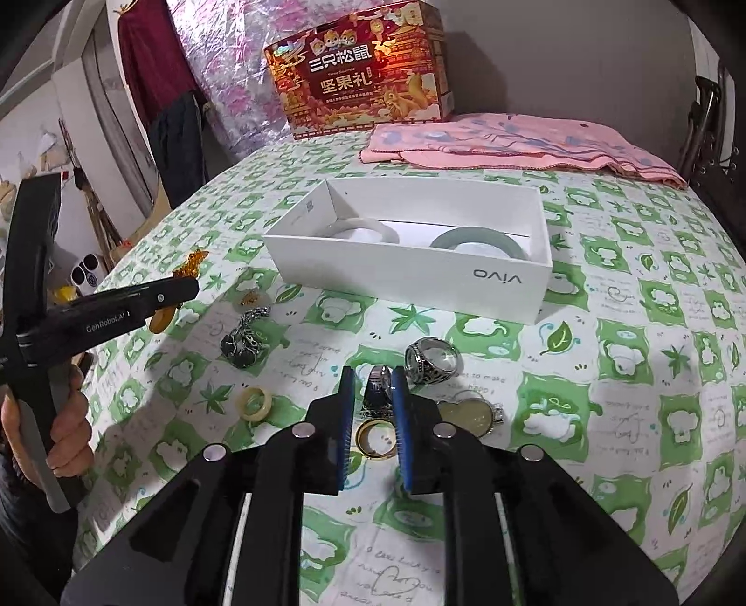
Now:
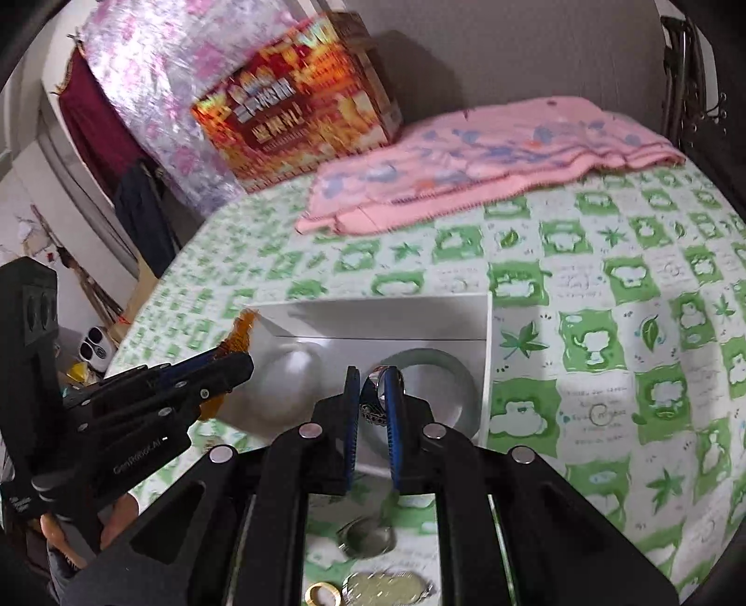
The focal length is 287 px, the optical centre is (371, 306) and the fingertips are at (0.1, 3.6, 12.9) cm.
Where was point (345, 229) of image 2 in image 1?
[408, 161]
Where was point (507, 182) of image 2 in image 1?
[542, 159]
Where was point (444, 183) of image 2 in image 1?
[492, 149]
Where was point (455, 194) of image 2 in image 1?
[501, 157]
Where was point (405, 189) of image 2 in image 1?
[461, 145]
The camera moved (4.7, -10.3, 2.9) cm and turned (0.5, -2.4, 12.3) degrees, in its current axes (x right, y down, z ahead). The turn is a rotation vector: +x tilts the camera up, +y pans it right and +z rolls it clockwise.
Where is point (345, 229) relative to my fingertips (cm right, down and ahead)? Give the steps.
In image 1: (408, 161)
Lens distortion: too large to triangulate
Depth ≈ 29.3 cm
Right of the camera ≈ -2.7 cm
Down from the camera ≈ -8.1 cm
From the fingertips = (right, down, depth) - fingertips = (-2.7, -8.1, 29.3) - (0.1, 3.6, 12.9) = (-2.8, -11.7, 16.4) cm
If I closed now, would that point be between the fingertips? no
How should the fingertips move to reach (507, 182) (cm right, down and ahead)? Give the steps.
In image 1: (542, 159)
Lens distortion: too large to triangulate
Depth ≈ 24.6 cm
Right of the camera ≈ 13.7 cm
Down from the camera ≈ -12.4 cm
From the fingertips = (right, down, depth) - fingertips = (13.7, -12.4, 24.6) - (0.1, 3.6, 12.9) = (13.6, -16.0, 11.7) cm
If I closed now, would that point be between the fingertips? no
